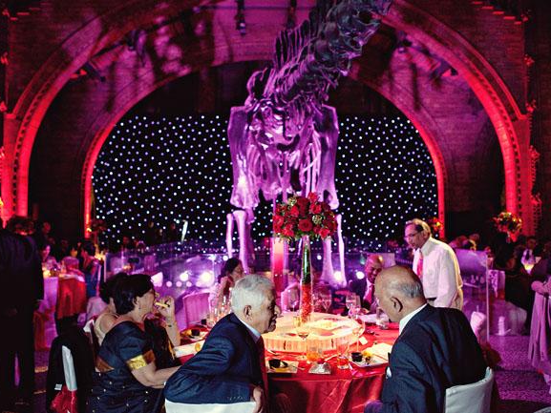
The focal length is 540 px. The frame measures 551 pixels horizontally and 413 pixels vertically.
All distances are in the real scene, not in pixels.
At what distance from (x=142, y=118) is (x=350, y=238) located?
22.6ft

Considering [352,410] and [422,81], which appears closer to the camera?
[352,410]

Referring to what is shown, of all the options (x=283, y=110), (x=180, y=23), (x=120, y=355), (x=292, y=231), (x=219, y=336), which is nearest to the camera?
(x=219, y=336)

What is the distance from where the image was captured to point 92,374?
261cm

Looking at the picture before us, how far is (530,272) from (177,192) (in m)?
10.1

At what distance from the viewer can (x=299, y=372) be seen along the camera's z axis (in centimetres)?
269

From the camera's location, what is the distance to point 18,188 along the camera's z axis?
29.8ft

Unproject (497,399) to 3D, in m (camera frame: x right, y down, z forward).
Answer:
(0.99, 0.86, 2.43)

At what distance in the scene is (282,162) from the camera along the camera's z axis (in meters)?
6.91

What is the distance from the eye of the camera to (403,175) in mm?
15972

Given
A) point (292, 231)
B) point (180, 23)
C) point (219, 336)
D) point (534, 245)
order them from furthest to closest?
point (180, 23), point (534, 245), point (292, 231), point (219, 336)

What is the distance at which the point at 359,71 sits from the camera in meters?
13.5

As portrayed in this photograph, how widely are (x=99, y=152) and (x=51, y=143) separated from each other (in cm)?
187

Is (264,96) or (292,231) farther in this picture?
(264,96)

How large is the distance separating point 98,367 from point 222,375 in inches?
34.8

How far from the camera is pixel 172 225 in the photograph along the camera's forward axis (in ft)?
43.3

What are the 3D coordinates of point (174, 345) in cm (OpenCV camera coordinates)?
(-61, 84, 324)

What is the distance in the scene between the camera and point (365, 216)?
15974 millimetres

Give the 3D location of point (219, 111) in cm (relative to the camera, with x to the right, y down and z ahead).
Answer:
(-163, -277, 1563)

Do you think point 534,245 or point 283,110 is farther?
point 534,245

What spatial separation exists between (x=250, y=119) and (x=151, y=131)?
8989 millimetres

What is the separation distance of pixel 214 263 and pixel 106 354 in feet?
18.4

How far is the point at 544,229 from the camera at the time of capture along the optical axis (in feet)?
32.1
